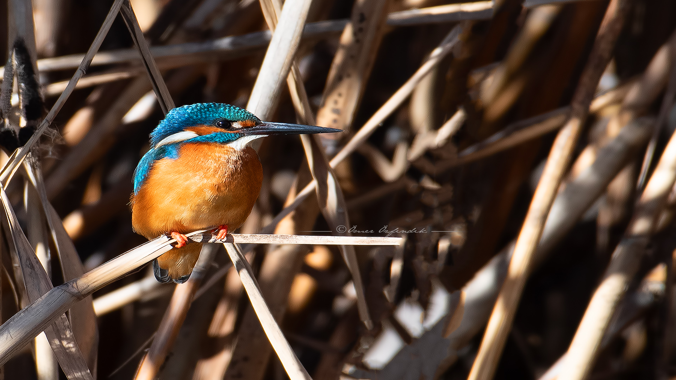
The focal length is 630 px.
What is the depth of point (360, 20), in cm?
36.5
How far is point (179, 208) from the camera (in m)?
0.273
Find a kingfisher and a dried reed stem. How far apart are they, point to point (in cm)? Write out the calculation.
Kingfisher: at (200, 178), depth ≈ 27.3 cm
Dried reed stem: at (175, 317), depth ≈ 31.3 cm
Difference across the image ≈ 7.2 cm
Depth difference = 31.3 − 27.3 = 4.0 cm
Distance = √(difference across the image² + depth difference²) = √(7.2² + 4.0²) = 8.2 cm
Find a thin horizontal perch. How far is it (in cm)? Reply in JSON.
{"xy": [296, 239], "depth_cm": 24.2}
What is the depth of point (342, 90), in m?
0.375
